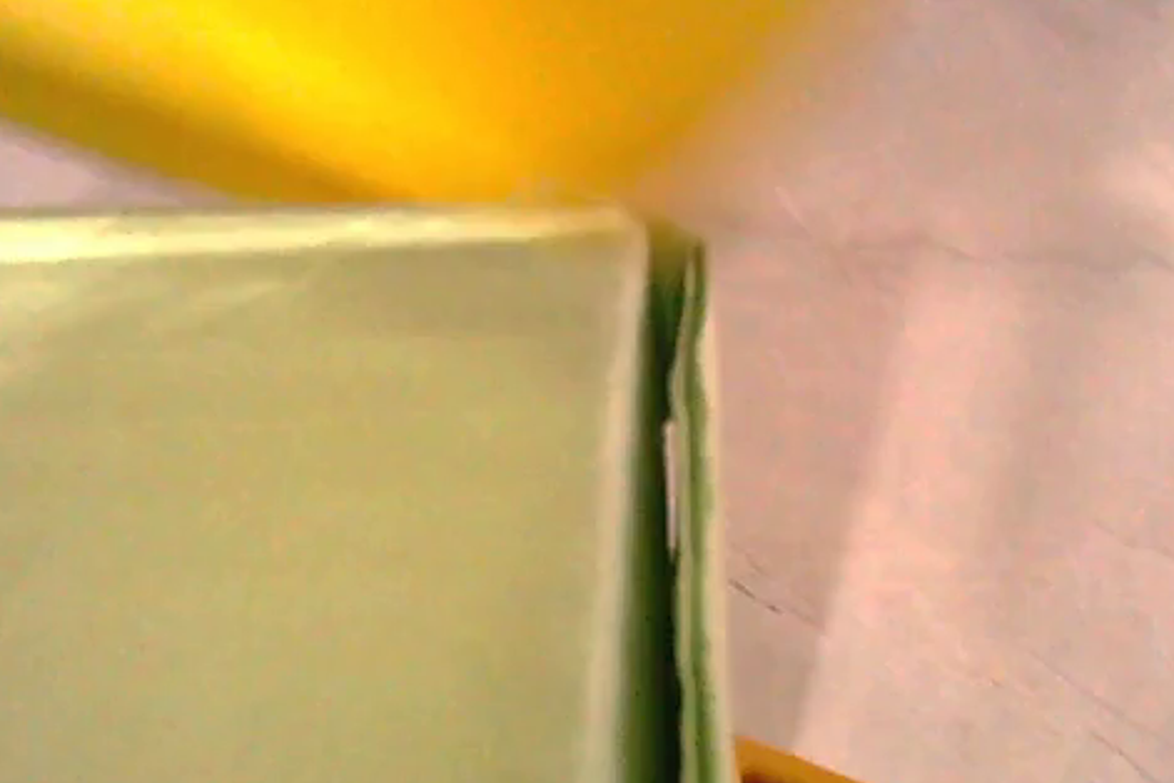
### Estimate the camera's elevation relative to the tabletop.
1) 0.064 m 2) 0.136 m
2

